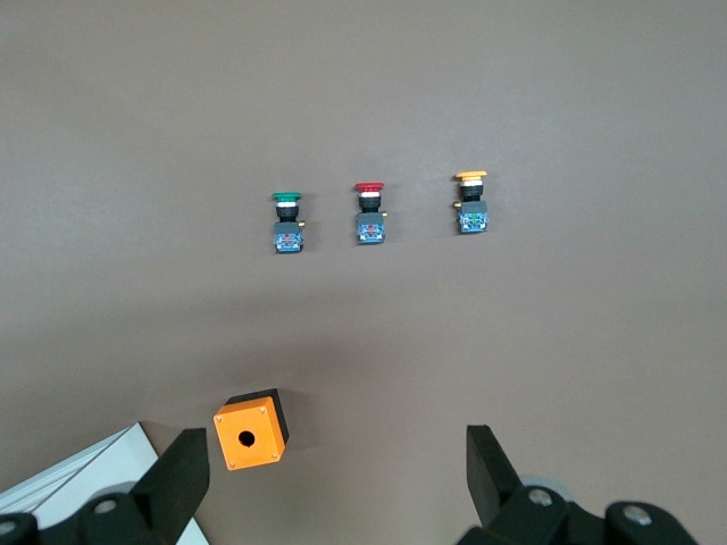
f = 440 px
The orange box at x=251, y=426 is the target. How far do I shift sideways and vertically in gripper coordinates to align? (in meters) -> Left 0.132 metres / down 0.180 metres.
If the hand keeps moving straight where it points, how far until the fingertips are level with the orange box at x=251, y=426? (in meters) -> 0.381 metres.
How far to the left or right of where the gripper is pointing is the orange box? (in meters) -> Left 0.132 metres.
